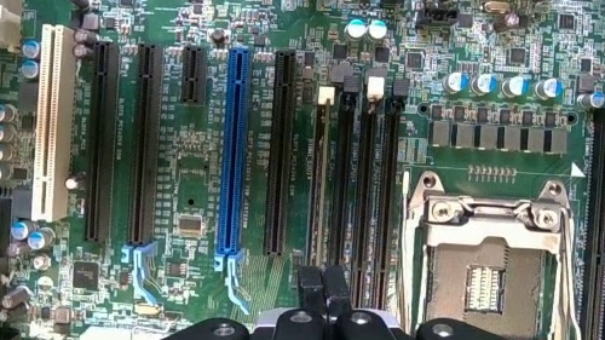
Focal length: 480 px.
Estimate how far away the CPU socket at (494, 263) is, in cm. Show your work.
True span ≈ 6.2 cm
Endpoints: (420, 259), (563, 268)
Apparent span = √((563 − 420)² + (268 − 259)²) = 143 px
Distance = focal length × true span / apparent span = 480 × 6.2 / 143 = 20.8 cm
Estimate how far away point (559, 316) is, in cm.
21.0
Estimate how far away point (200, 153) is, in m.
0.217
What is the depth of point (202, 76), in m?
0.212
